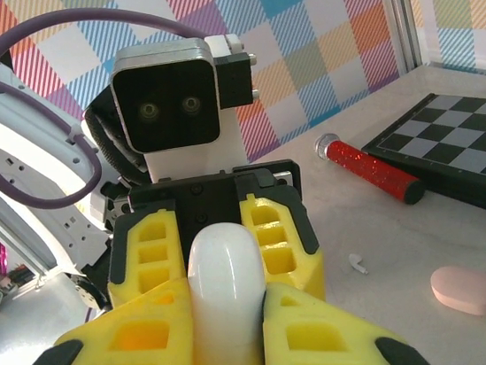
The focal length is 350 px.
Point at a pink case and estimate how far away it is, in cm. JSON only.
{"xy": [466, 290], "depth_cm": 34.3}
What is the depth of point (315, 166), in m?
0.68
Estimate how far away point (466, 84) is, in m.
0.66
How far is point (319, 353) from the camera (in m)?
0.06
